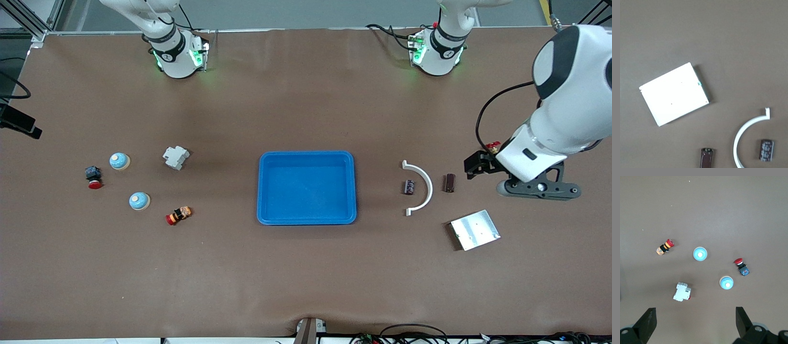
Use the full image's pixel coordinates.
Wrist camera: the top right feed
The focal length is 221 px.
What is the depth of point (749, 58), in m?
0.510
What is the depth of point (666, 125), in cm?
53.8
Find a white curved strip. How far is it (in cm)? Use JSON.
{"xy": [736, 150], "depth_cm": 51.3}
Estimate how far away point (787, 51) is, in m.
0.504
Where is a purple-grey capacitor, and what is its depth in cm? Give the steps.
Pixel: (766, 148)
Edges: (765, 161), (767, 139)
Apparent size = √((767 - 765)² + (161 - 139)²) = 22 px
True size ≈ 5.3 cm
Depth = focal length × true size / apparent size = 221 × 5.3 / 22 = 53.2 cm
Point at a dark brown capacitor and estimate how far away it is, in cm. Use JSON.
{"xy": [707, 162], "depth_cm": 51.9}
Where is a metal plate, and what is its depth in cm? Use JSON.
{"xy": [674, 93], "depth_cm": 48.8}
